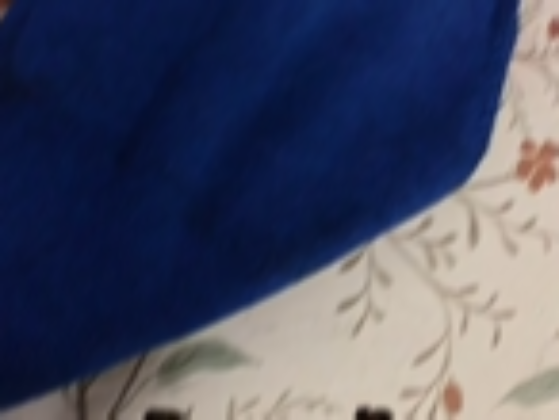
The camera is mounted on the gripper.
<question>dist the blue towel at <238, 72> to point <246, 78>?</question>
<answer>0.003 m.</answer>
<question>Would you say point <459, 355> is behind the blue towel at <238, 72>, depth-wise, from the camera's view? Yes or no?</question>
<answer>Yes.</answer>
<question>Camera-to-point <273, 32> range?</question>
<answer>0.150 m.</answer>
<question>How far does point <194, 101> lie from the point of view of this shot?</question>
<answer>0.146 m.</answer>
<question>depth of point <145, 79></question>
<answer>0.147 m.</answer>
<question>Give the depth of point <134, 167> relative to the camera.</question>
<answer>0.143 m.</answer>
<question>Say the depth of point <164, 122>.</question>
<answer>0.145 m.</answer>
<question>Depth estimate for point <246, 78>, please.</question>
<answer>0.148 m.</answer>
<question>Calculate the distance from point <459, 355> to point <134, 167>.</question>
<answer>0.108 m.</answer>
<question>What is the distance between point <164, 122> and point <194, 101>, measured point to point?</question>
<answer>0.009 m.</answer>
